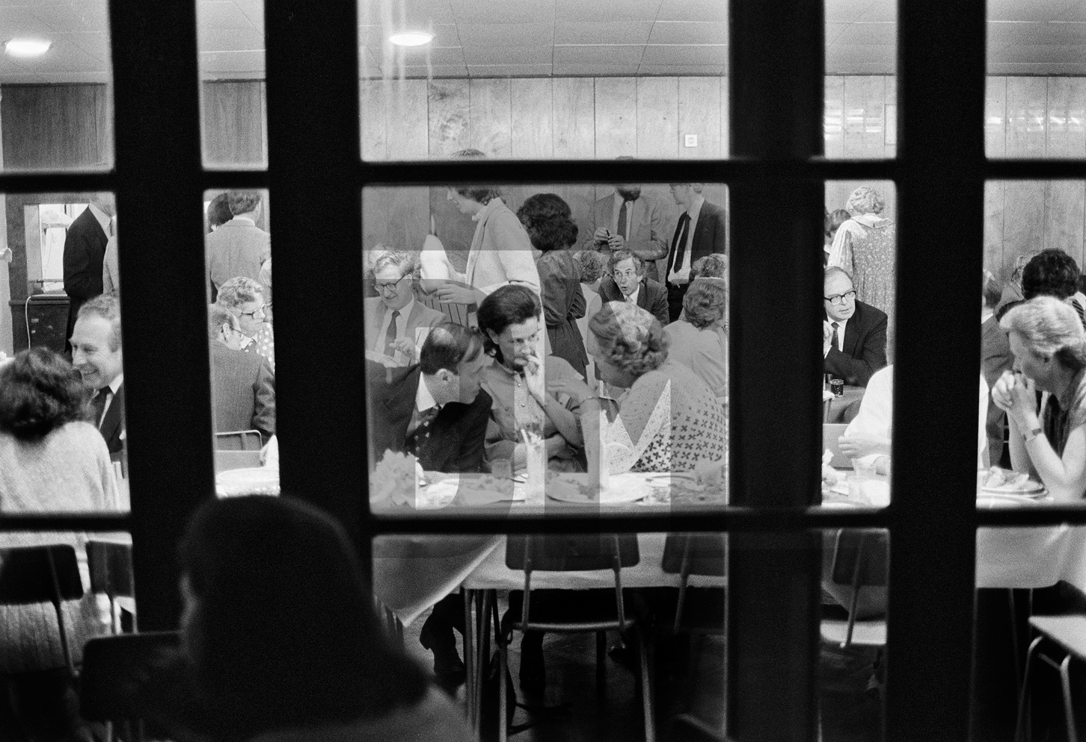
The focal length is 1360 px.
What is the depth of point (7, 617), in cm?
477.7
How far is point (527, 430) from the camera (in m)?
4.674
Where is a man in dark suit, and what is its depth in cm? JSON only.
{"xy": [438, 440], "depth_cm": 465.7}
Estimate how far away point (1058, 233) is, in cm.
457.7
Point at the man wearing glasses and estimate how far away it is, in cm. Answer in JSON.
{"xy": [850, 331], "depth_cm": 459.7}
